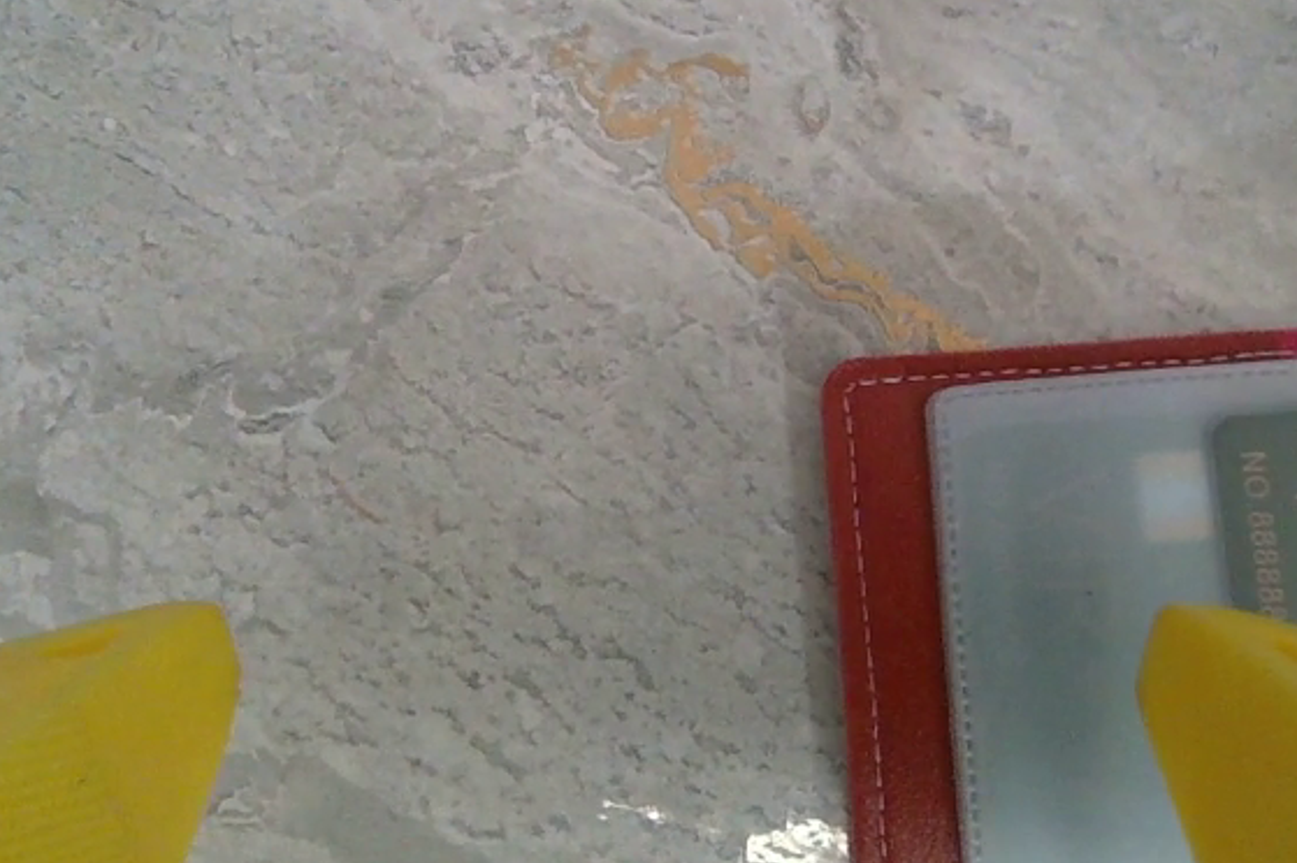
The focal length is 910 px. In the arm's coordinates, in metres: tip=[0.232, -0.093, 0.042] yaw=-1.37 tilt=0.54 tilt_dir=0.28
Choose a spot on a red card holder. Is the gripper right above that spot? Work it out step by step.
Red card holder: pixel (880, 492)
Spot straight below the gripper: (695, 595)
Gap right in the image ~ 0.025 m
Gap up in the image ~ 0.013 m
Image right, in the arm's axes = (cos(yaw), sin(yaw)) = (cos(-1.37), sin(-1.37)) = (0.199, -0.980)
Image up, in the arm's axes = (-sin(yaw), cos(yaw)) = (0.980, 0.199)
Move = gap right * image right + gap up * image up = 0.025 * (0.199, -0.980) + 0.013 * (0.980, 0.199) = (0.018, -0.022) m
New position = tip + move = (0.232, -0.093) + (0.018, -0.022) = (0.250, -0.115) m
Distance to move = sqrt(0.018**2 + (-0.022)**2) = 0.028 m
Lined up (within 0.02 m)? 0.028 >= 0.02, so no
